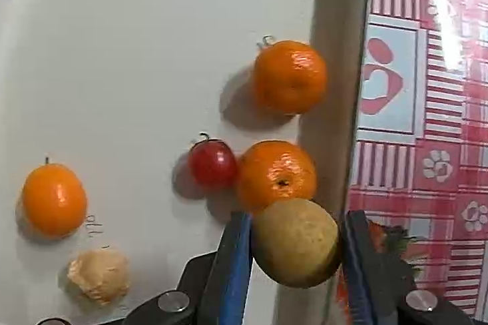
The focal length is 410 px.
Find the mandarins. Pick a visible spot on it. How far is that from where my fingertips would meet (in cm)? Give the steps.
Where the fingertips would meet: pixel (294, 227), depth ≈ 13.1 cm
Mandarins: pixel (290, 77), depth ≈ 18.4 cm
Ahead = object depth - fingertip depth = 18.4 - 13.1 = 5.3 cm
Right of the fingertips ≈ -0.2 cm
Down from the fingertips ≈ -5.4 cm
Total distance = √(ahead² + right² + down²) = √(5.3² + (-0.2)² + (-5.4)²) = 7.6 cm
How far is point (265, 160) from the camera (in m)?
0.181
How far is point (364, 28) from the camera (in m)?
0.190
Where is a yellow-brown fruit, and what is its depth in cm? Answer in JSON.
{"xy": [297, 244], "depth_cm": 10.5}
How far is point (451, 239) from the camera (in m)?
0.217
